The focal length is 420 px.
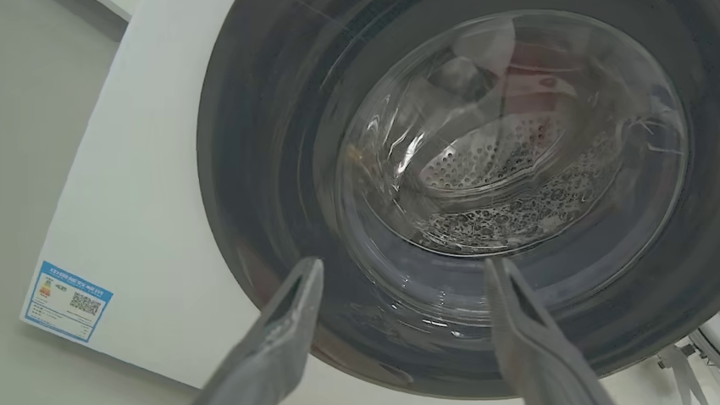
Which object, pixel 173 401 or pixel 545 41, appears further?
pixel 173 401

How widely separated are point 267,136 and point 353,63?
8.5 cm

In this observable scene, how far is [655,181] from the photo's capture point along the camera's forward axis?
0.335 metres

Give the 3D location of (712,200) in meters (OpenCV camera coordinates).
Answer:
(0.297, -0.004, 0.316)

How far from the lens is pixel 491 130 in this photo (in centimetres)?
36.1

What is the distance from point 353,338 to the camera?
415mm

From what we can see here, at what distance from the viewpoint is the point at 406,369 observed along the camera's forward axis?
43.1cm

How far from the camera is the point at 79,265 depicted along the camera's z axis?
0.445 metres

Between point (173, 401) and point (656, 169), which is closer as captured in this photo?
point (656, 169)

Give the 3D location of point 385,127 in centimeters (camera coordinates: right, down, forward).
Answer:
(2.3, -6.1, 35.4)

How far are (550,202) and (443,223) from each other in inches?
4.21

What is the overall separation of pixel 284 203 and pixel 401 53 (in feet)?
0.500

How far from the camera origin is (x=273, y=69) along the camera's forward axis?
0.305 metres

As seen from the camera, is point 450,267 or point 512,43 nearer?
point 512,43

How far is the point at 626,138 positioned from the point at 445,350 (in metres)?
0.276

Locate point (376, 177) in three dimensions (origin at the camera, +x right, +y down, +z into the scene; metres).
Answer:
(0.016, -0.022, 0.386)

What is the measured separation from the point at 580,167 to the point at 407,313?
224 mm

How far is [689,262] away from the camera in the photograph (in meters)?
0.349

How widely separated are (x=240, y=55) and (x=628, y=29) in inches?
10.40

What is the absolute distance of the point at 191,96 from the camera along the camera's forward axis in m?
0.341

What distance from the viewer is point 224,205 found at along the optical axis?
0.356 meters
